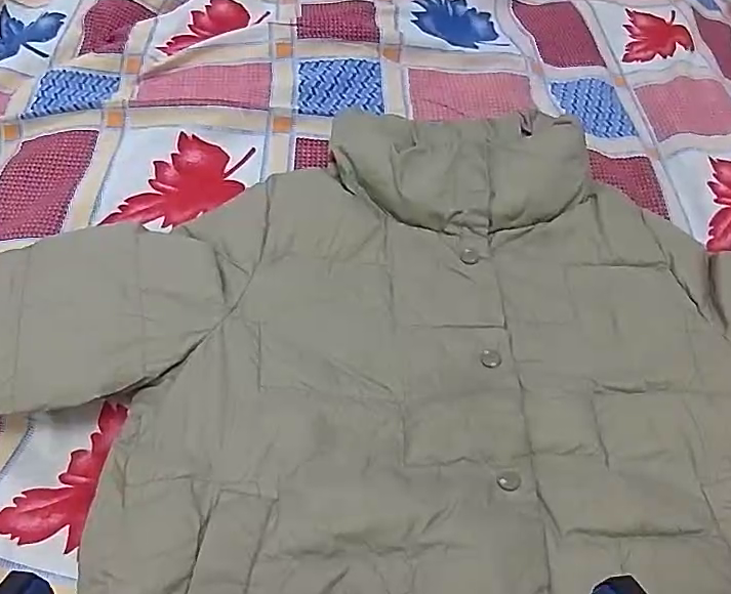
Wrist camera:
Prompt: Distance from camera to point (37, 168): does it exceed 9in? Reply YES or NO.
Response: YES.

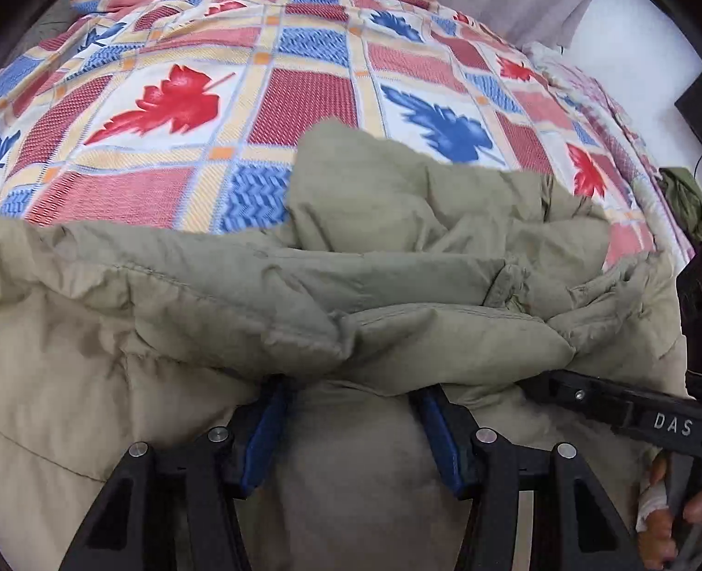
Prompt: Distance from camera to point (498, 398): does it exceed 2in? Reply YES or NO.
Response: YES.

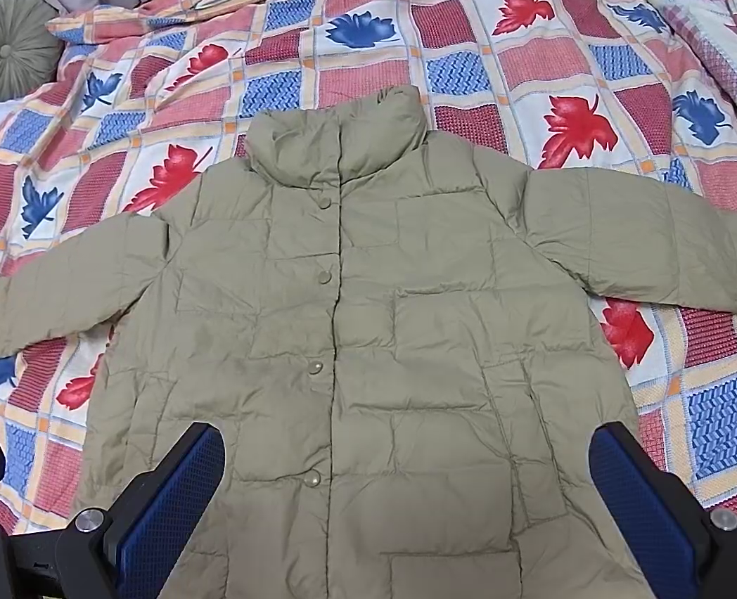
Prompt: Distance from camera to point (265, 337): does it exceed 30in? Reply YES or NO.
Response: NO.

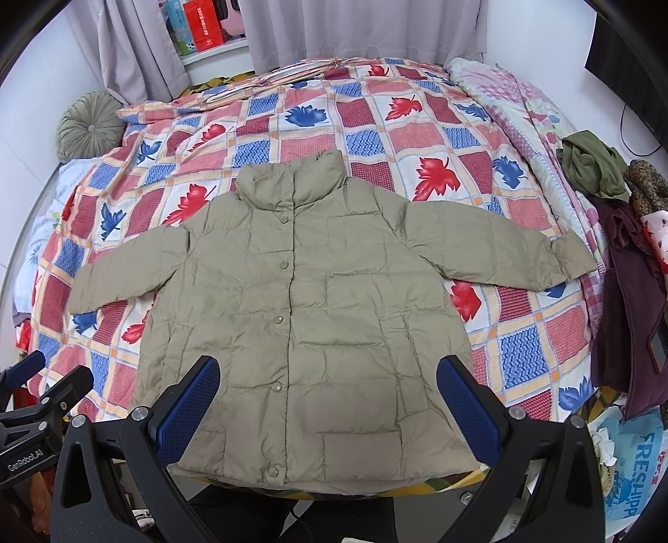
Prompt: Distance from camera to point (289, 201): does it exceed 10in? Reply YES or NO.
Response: YES.

